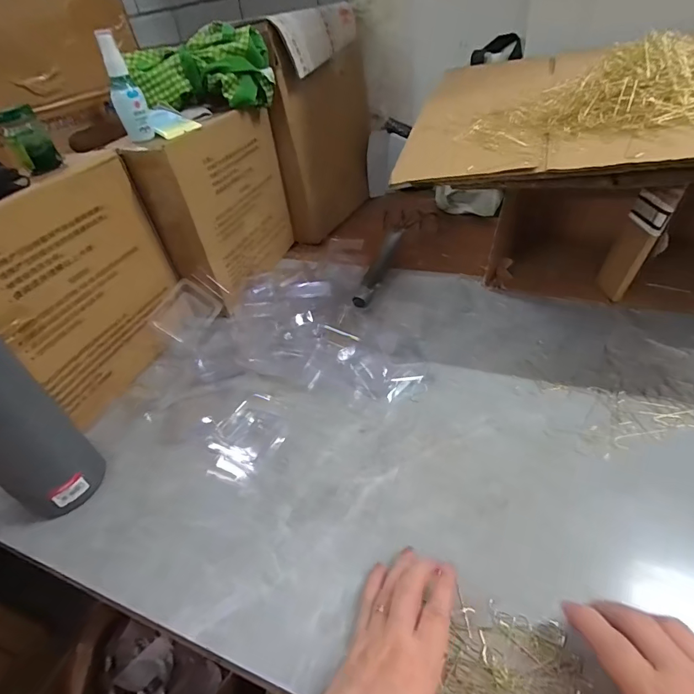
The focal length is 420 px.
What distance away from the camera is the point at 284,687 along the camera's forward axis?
1.030 ft

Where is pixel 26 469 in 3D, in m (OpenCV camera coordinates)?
(-0.342, 0.130, 0.445)

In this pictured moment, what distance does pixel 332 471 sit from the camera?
0.452 m

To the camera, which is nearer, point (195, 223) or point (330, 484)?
point (330, 484)

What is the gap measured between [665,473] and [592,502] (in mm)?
80

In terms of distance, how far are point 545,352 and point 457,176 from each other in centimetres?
25.5

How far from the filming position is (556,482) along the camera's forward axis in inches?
16.18

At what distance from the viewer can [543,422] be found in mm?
464

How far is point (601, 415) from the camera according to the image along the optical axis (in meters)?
0.461

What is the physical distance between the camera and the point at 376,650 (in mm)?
288

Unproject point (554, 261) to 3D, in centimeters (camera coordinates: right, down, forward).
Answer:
(35.8, -14.7, 72.2)

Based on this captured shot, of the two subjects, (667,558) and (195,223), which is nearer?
(667,558)

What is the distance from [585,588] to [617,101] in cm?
48.4

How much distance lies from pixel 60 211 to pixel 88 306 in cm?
11.7

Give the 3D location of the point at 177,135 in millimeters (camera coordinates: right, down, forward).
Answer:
(-233, -291, 575)

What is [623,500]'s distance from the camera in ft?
1.273

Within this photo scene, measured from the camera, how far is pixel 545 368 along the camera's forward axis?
1.728 ft

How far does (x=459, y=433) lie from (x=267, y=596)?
252 mm

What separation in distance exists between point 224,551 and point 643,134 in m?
0.590

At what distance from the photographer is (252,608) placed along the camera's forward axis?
358 mm

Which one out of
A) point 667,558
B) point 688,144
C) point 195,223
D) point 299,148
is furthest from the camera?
point 299,148

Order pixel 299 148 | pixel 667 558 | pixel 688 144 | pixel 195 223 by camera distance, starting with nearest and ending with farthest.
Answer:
1. pixel 667 558
2. pixel 688 144
3. pixel 195 223
4. pixel 299 148

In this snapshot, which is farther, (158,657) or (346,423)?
(158,657)
